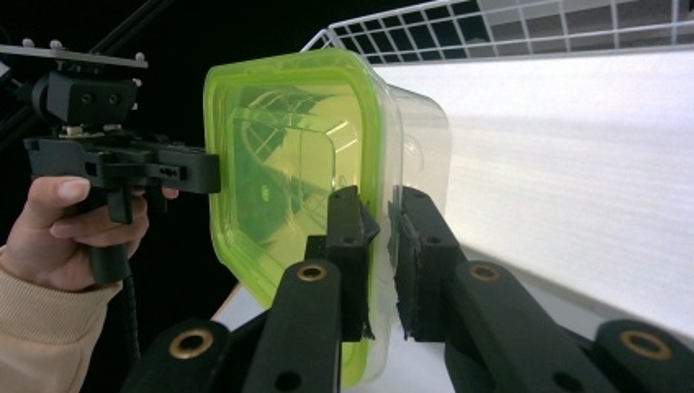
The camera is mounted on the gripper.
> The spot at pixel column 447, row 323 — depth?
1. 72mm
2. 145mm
1. 72mm
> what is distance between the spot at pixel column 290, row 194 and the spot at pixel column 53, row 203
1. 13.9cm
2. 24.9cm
1. 13.9cm
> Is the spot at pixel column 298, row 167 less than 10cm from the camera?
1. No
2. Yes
1. No
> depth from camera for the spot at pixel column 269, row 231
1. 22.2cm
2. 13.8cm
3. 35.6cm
1. 22.2cm
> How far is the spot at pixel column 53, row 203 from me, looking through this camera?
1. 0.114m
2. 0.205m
2. 0.205m
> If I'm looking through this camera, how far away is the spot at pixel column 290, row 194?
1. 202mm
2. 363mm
1. 202mm
